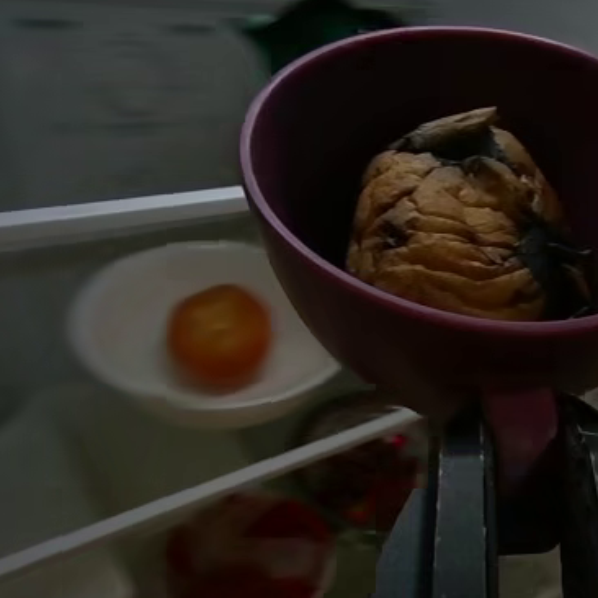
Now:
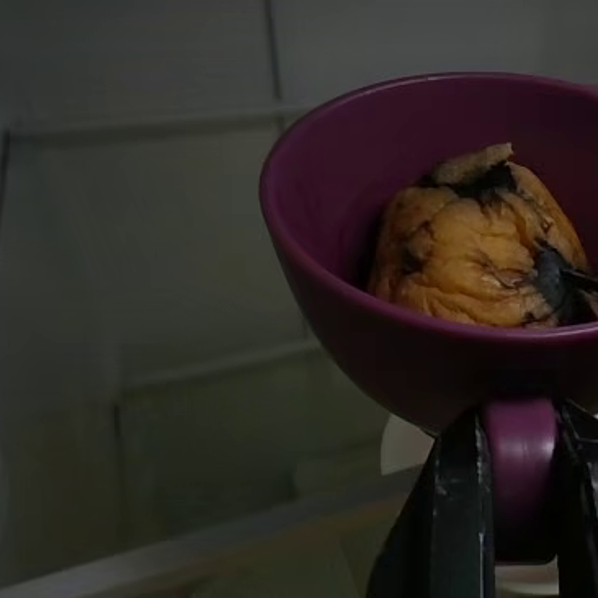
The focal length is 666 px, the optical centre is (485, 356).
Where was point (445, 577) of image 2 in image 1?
on the gripper
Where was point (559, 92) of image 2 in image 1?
moved
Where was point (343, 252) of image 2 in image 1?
moved
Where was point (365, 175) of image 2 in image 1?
moved
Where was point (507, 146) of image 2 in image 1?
moved
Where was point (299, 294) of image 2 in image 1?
on the gripper
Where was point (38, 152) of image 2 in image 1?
out of view
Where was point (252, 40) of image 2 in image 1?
out of view
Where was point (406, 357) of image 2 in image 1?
on the gripper
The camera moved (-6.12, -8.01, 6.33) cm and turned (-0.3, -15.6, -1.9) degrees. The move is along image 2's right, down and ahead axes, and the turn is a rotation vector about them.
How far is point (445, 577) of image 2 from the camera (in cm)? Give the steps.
Same point in image 1: it moves with the camera, so can't triangulate
Estimated depth ≈ 7.0 cm
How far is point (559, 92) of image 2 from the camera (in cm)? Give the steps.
Same point in image 1: it moved, so can't triangulate
Estimated depth ≈ 16.8 cm
